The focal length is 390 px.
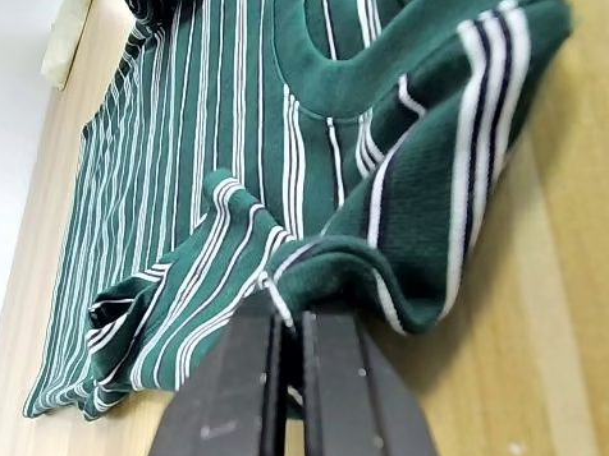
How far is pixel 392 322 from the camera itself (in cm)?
8.6

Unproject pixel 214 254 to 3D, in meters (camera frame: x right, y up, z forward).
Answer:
(-0.037, -0.011, 0.157)

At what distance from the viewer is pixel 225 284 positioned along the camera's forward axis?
147mm

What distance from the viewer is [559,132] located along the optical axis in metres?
0.10

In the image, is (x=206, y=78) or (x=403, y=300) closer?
(x=403, y=300)

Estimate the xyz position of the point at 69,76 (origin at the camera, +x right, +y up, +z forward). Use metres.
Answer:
(-0.420, 0.272, 0.688)

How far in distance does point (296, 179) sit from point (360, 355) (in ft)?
0.28

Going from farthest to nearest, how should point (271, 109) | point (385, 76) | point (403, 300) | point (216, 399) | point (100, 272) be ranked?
1. point (100, 272)
2. point (271, 109)
3. point (385, 76)
4. point (403, 300)
5. point (216, 399)

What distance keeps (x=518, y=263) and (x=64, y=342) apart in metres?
0.36

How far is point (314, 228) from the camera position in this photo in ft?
0.40

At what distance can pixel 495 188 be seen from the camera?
0.340ft

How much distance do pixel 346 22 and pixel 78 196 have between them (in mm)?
393

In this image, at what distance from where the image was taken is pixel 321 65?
148 millimetres

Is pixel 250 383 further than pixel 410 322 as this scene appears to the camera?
No

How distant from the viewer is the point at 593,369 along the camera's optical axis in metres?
0.08

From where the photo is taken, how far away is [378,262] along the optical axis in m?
0.08

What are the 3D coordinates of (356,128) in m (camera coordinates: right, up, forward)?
(0.016, 0.031, 0.123)

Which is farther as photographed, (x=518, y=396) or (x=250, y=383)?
(x=518, y=396)

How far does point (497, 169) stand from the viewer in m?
0.09

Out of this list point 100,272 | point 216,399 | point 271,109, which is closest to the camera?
point 216,399

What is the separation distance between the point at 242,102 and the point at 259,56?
0.075 ft

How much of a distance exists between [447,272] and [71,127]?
62.7cm

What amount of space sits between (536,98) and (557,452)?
0.271ft
